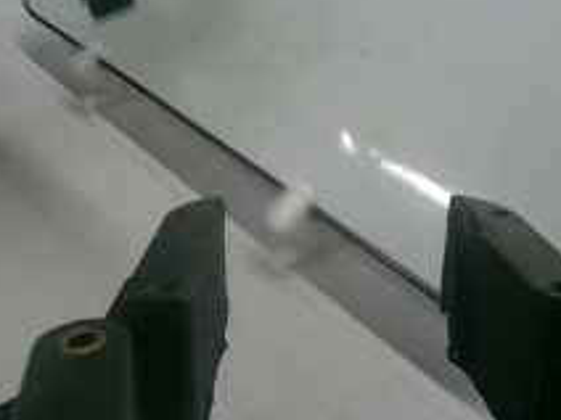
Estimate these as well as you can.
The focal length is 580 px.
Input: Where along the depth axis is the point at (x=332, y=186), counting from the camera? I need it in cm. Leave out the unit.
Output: 22.5
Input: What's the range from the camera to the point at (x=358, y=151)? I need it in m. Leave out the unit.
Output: 0.224
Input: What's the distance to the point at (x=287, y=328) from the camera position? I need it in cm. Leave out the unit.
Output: 22.0
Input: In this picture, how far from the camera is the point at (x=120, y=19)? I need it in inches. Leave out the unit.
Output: 12.7
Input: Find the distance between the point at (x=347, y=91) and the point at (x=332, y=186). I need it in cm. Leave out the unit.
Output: 4.1
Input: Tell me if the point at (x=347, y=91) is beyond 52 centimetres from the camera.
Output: No
